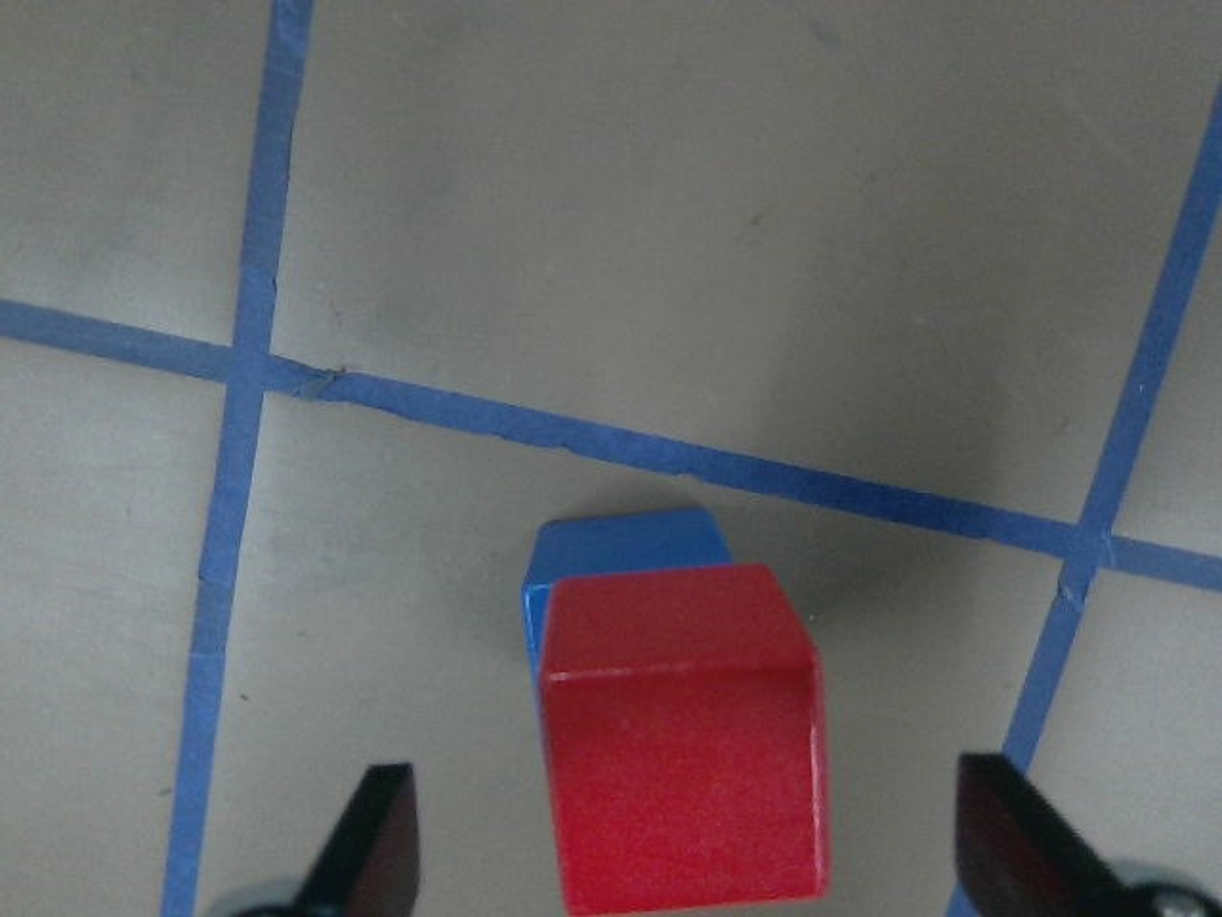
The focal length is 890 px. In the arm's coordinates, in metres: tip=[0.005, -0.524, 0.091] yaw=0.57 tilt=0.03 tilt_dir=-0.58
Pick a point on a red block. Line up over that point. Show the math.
Red block: pixel (680, 679)
Going straight down, the gripper lands at: (680, 778)
Offset right in the picture ≈ 0.000 m
Offset up in the picture ≈ 0.021 m
Picture right, in the arm's axes = (cos(yaw), sin(yaw)) = (cos(0.57), sin(0.57)) = (0.842, 0.540)
Picture up, in the arm's axes = (-sin(yaw), cos(yaw)) = (-0.540, 0.842)
Move = offset right × picture right + offset up × picture up = 0.000 × (0.842, 0.540) + 0.021 × (-0.540, 0.842) = (-0.011, 0.018) m
New position = tip + move = (0.005, -0.524) + (-0.011, 0.018) = (-0.006, -0.506) m
Distance to move = √((-0.011)² + 0.018²) = 0.021 m
Lined up to begin with (within 0.02 m)? 0.021 ≥ 0.02, so no
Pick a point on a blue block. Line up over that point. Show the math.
Blue block: pixel (673, 539)
Going straight down, the gripper lands at: (680, 778)
Offset right in the picture ≈ 0.004 m
Offset up in the picture ≈ 0.028 m
Picture right, in the arm's axes = (cos(yaw), sin(yaw)) = (cos(0.57), sin(0.57)) = (0.842, 0.540)
Picture up, in the arm's axes = (-sin(yaw), cos(yaw)) = (-0.540, 0.842)
Move = offset right × picture right + offset up × picture up = 0.004 × (0.842, 0.540) + 0.028 × (-0.540, 0.842) = (-0.012, 0.026) m
New position = tip + move = (0.005, -0.524) + (-0.012, 0.026) = (-0.007, -0.498) m
Distance to move = √((-0.012)² + 0.026²) = 0.029 m
Lined up to begin with (within 0.02 m)? 0.029 ≥ 0.02, so no
